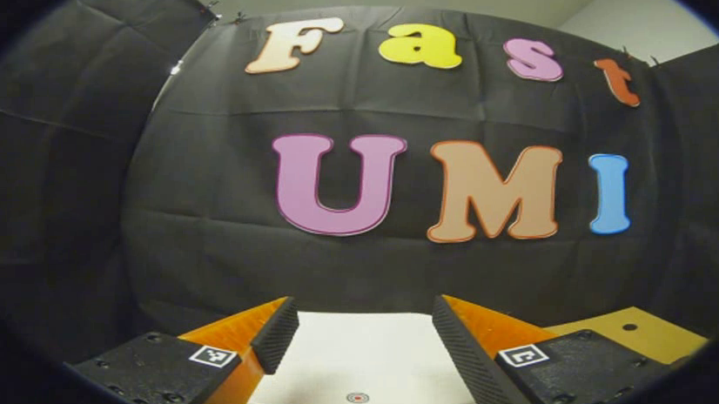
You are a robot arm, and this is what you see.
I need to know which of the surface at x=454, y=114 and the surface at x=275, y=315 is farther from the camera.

the surface at x=454, y=114

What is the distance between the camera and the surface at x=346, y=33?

70.2cm

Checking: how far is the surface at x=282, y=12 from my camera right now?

77.2cm

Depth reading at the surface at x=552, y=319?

56.8cm

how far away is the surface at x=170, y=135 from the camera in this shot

63.6cm

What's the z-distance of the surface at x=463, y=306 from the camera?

12.7cm

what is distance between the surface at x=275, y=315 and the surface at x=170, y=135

77.2cm

